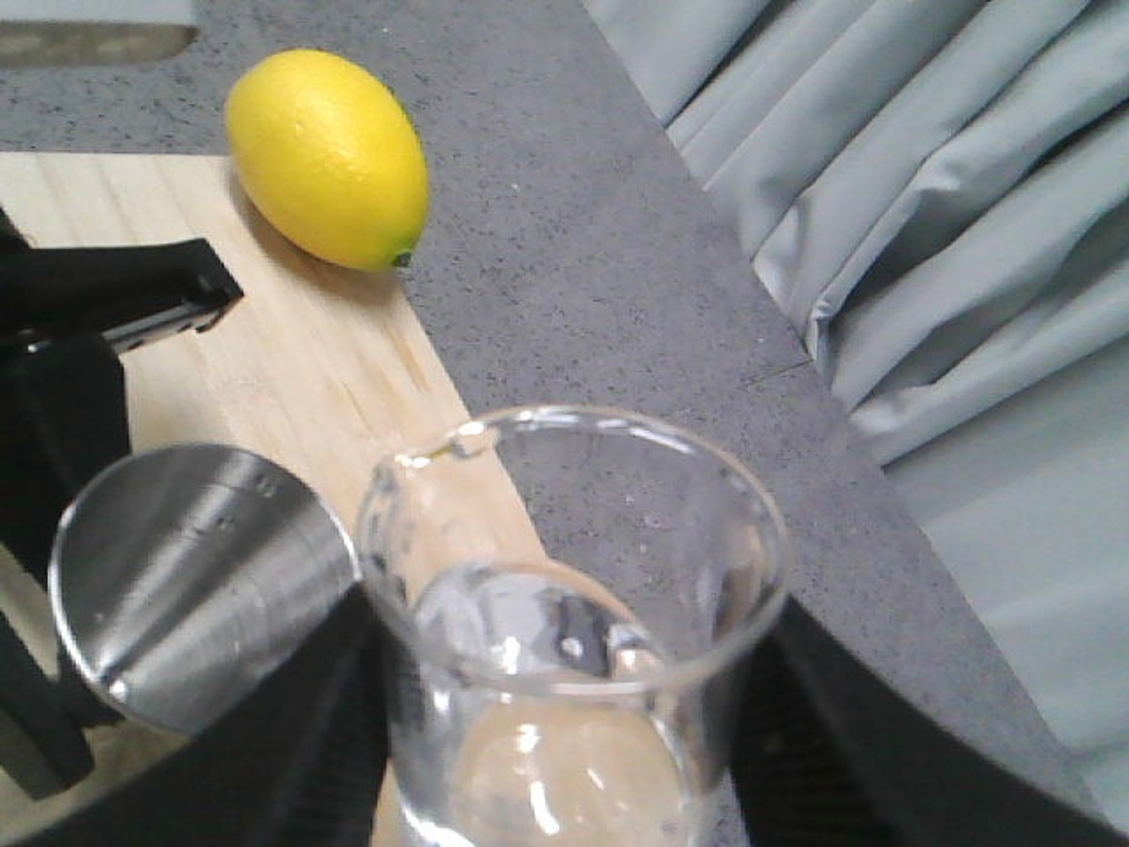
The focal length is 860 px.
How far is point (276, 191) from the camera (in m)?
0.309
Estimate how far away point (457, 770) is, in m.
0.099
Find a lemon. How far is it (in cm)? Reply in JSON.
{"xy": [327, 150], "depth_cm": 30.1}
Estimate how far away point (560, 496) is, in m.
0.121
